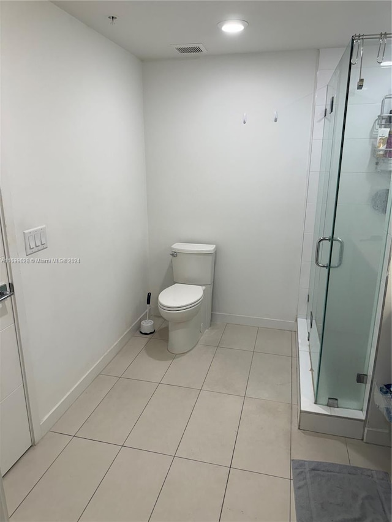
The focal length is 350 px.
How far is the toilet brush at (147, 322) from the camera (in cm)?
316.0
